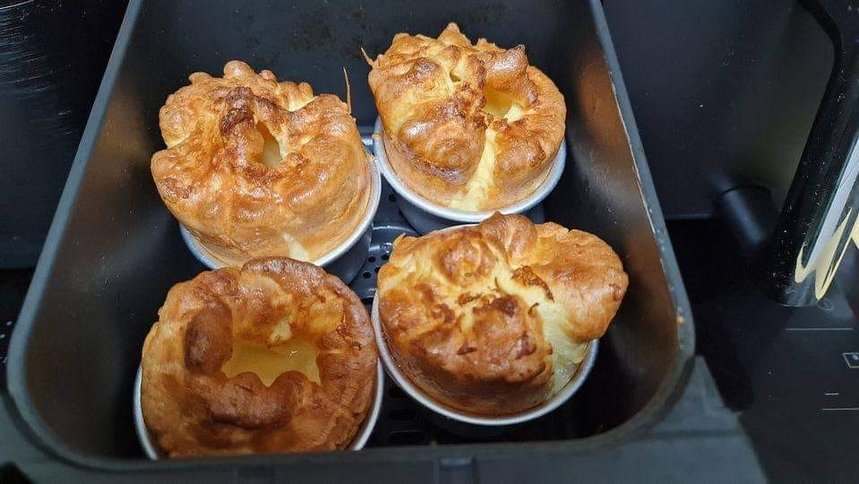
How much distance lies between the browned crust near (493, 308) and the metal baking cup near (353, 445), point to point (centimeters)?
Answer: ~6.6 cm
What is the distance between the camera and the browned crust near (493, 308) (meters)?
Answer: ~0.308 m
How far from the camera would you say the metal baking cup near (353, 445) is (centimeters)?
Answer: ~31.6 cm
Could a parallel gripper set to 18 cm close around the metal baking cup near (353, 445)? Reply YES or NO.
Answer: YES
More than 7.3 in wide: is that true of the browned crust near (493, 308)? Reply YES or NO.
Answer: NO
